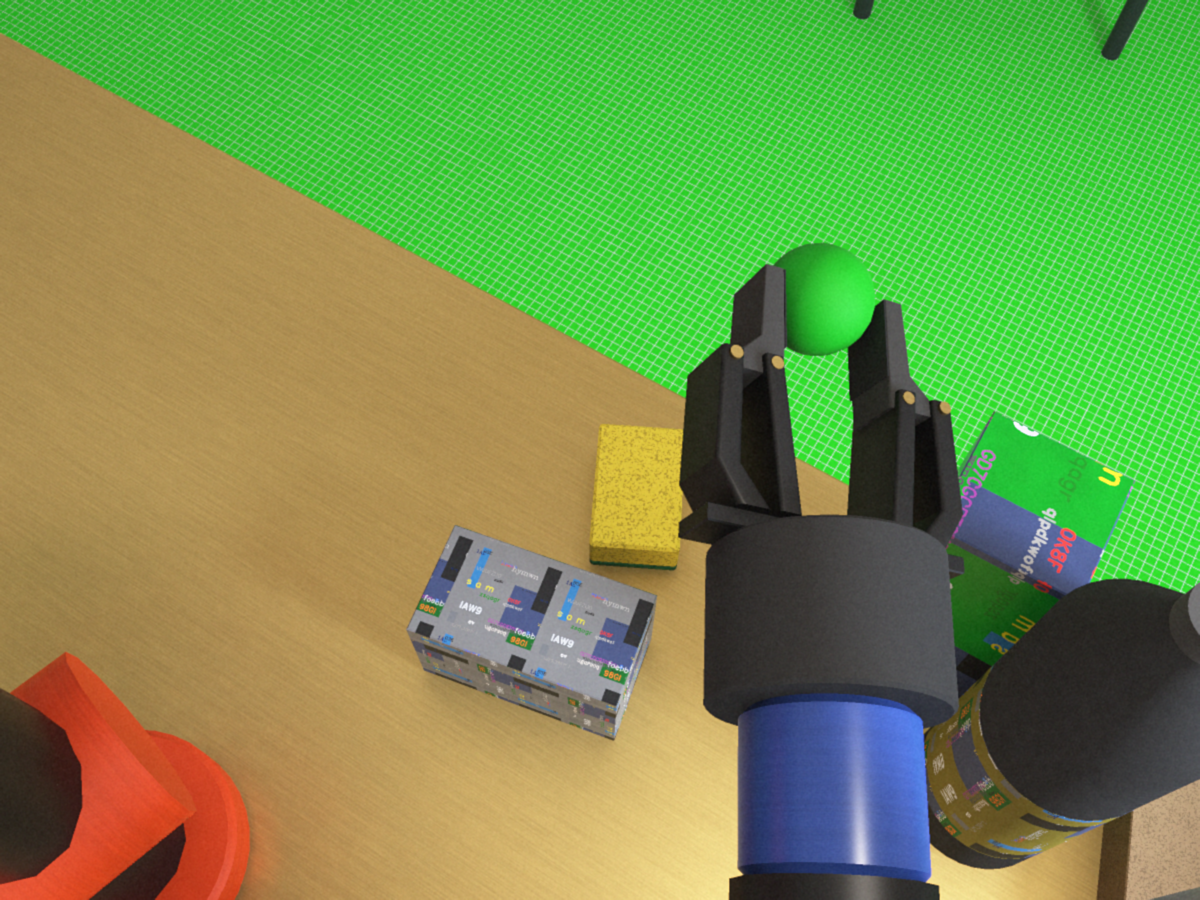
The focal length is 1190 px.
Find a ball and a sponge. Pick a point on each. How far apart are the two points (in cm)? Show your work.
Ball: pixel (825, 298), depth: about 40.1 cm
Sponge: pixel (636, 497), depth: about 74.7 cm
Gap across the image: about 9.7 cm
Depth gap = 74.7 - 40.1 = 34.6 cm
Straight-line distance = sqrt(gap across the image^2 + depth gap^2) = sqrt(9.7^2 + 34.6^2) = 35.9 cm
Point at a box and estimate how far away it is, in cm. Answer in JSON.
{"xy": [1023, 537], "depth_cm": 56.5}
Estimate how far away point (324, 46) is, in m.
1.81
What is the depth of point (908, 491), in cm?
38.6
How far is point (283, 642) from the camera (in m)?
0.74
